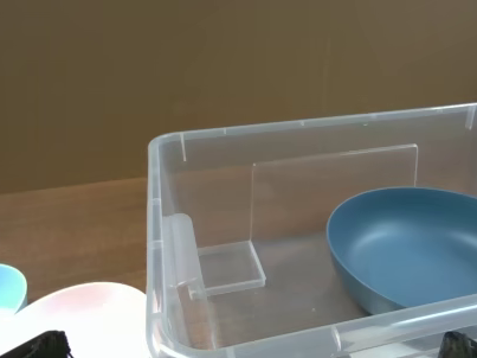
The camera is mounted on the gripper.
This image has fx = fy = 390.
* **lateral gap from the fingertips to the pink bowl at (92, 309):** 132 millimeters left
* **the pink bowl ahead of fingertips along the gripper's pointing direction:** 174 millimeters
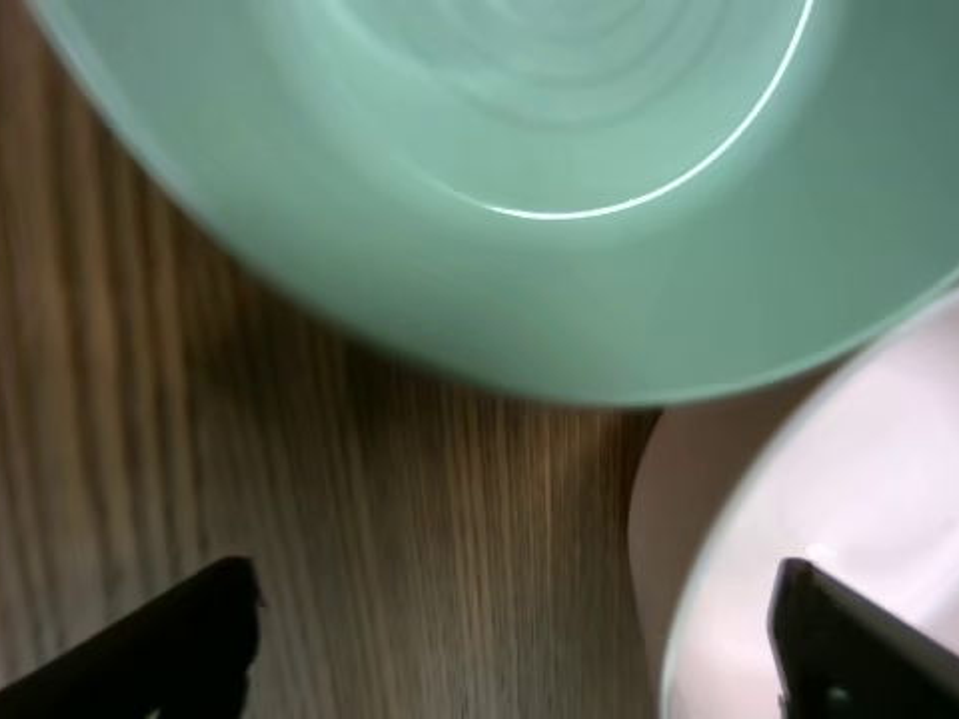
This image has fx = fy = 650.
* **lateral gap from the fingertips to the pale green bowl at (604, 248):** 15 millimeters right
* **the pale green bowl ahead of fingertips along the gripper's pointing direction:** 39 millimeters
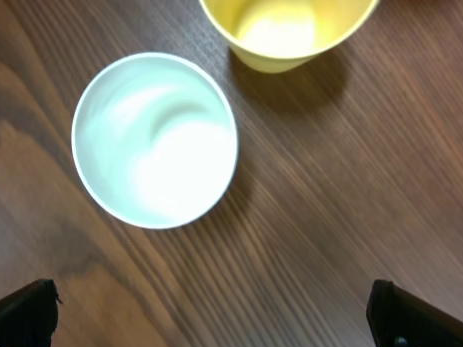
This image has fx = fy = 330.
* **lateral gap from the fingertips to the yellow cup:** 42 millimeters right
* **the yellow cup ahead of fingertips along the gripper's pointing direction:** 164 millimeters
